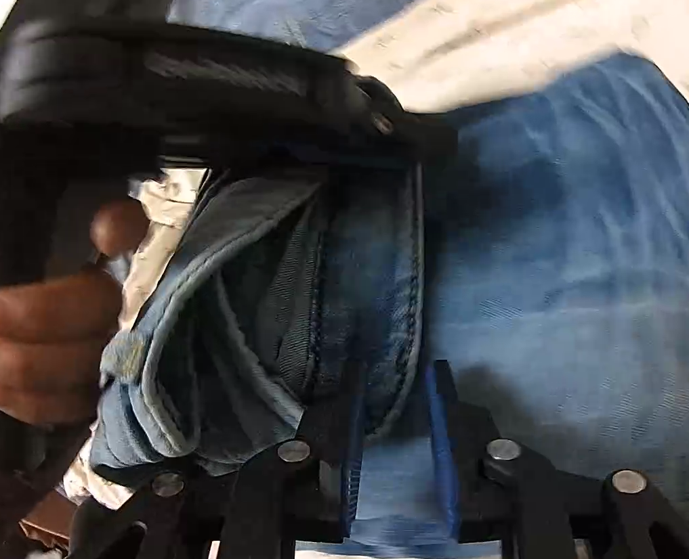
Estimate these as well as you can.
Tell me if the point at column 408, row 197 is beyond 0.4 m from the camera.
No
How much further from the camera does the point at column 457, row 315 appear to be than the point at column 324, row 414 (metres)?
0.051 m behind.
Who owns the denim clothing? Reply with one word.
Unknown
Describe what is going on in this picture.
Blue denim clothing is spread over a pale, patterned fabric, with part of it folded or bunched up on the left. A hand is visible at the left edge beside a black device, and two black gripper jaws with blue inner pads reach in from the bottom.
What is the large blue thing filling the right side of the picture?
Denim fabric
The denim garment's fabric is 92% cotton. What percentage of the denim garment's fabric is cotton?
The denim garment's fabric is 92% cotton.
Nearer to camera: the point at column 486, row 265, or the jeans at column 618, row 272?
I'd say the jeans at column 618, row 272.
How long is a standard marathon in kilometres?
A standard marathon is about 42.2 kilometres long.
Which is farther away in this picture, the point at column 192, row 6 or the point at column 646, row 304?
The point at column 192, row 6, I'd say.
